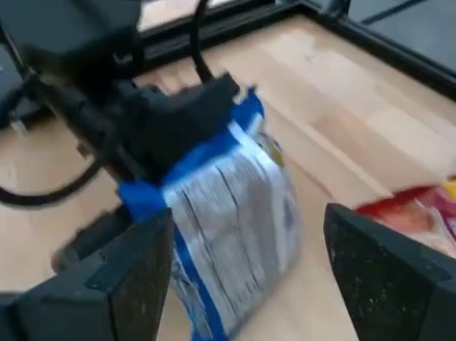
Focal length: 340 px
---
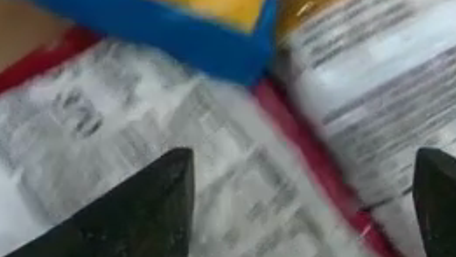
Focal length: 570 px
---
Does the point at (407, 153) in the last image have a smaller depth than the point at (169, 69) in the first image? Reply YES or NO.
YES.
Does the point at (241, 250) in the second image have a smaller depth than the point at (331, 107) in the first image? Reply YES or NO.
YES.
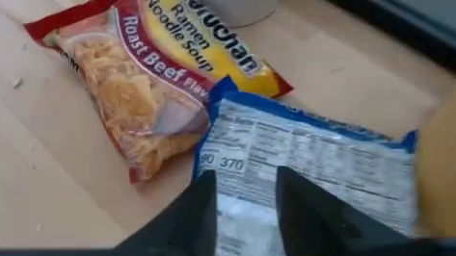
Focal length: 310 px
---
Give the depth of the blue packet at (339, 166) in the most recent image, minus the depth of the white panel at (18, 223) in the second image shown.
5.3 cm.
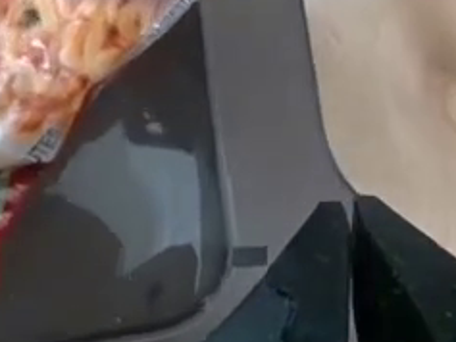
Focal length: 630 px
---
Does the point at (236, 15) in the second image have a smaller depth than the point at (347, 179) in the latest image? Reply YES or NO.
YES.
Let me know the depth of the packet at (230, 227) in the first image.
Approximately 19.0 cm.
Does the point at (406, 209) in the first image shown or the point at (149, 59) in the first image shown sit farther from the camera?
The point at (149, 59) in the first image shown.
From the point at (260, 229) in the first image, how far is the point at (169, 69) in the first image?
Approximately 30.8 cm.
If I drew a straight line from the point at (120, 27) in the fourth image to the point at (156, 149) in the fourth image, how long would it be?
Approximately 6.3 cm.
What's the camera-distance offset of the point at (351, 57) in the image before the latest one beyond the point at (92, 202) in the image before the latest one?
Approximately 6.6 cm.
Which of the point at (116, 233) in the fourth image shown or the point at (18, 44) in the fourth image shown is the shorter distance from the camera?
The point at (18, 44) in the fourth image shown.
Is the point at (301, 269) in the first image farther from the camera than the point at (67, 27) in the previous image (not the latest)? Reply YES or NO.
YES.
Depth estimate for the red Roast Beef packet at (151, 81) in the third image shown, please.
Approximately 18.6 cm.
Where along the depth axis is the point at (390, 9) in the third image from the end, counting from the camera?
Approximately 13.0 cm.
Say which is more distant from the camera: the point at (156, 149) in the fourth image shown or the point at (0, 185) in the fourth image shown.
The point at (156, 149) in the fourth image shown.
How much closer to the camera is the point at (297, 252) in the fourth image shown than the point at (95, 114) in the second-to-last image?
12.8 cm.
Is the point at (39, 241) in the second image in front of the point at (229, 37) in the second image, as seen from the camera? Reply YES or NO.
YES.
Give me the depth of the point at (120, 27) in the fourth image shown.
Approximately 11.9 cm.
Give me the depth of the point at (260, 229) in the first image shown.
Approximately 20.2 cm.
